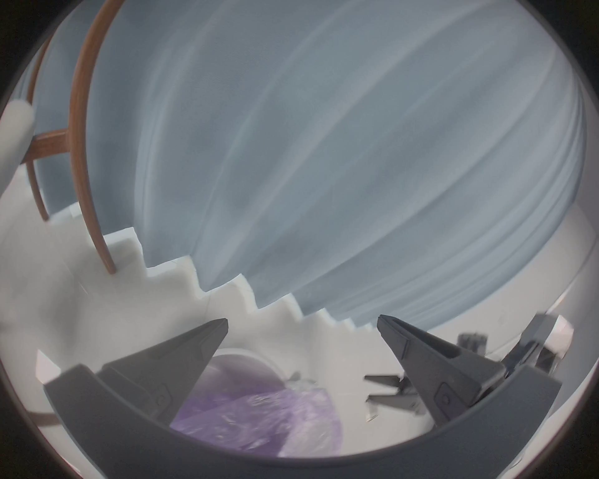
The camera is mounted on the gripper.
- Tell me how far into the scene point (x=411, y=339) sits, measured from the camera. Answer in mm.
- Looks like 53 millimeters.
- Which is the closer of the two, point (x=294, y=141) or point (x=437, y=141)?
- Point (x=294, y=141), it seems.
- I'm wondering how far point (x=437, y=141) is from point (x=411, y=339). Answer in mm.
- Approximately 317 millimeters.
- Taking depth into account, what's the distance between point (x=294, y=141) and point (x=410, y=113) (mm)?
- Looks like 221 millimeters.
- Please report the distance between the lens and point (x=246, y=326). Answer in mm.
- 489 millimeters, roughly.
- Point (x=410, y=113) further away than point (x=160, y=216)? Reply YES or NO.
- NO.
